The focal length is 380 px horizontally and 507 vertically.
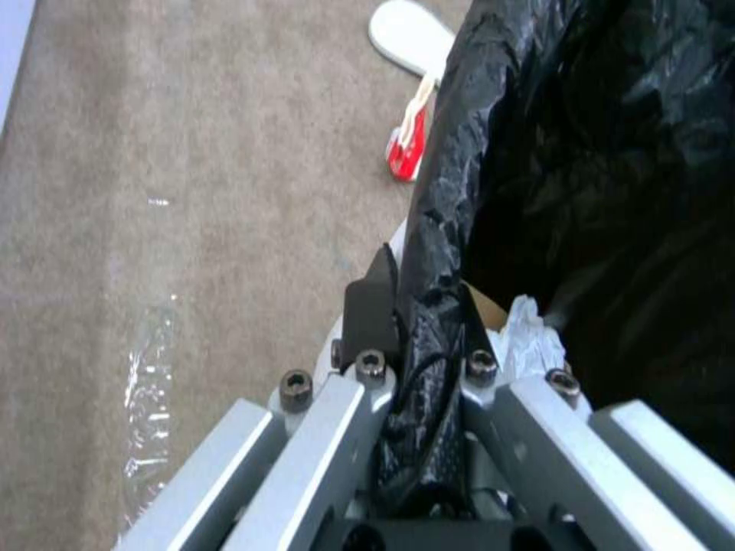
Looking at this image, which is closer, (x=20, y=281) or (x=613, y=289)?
(x=613, y=289)

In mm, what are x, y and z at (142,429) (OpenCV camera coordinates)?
(-253, 130, 418)

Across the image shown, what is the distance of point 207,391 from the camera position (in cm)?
44.9

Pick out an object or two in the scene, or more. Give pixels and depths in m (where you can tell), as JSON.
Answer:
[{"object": "bag", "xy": [429, 229]}, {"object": "red-and-white carton", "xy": [405, 148], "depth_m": 0.567}, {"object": "clear plastic scrap", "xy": [148, 382]}]

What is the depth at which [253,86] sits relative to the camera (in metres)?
0.672

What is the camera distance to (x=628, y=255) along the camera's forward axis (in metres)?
0.196

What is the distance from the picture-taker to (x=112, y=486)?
0.390 m

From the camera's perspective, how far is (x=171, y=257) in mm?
508

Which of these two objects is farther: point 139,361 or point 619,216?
point 139,361

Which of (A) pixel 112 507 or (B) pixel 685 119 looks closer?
(B) pixel 685 119

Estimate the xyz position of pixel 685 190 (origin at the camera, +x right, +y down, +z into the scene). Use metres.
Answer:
(0.145, -0.029, 0.169)

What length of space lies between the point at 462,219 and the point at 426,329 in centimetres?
2.9

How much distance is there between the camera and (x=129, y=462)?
0.402 metres

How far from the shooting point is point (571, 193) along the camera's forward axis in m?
0.189

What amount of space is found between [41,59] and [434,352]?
31.04 inches

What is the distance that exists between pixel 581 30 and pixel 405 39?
0.693 m

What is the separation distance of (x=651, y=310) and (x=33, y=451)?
550 mm

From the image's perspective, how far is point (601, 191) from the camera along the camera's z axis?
0.185m
